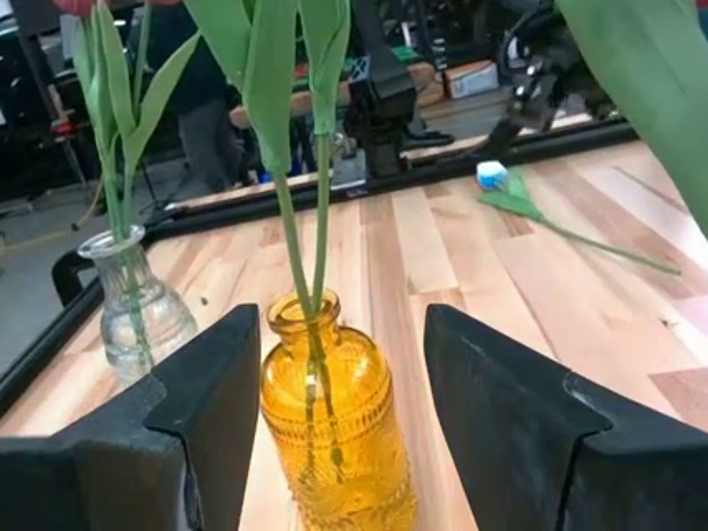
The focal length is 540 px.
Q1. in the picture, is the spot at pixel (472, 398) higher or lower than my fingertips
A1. Lower.

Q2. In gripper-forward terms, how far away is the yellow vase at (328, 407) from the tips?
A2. 96 mm.

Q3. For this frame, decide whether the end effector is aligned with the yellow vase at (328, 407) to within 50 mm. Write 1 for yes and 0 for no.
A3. 0

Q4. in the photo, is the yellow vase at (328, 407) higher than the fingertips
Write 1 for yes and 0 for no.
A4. 0.

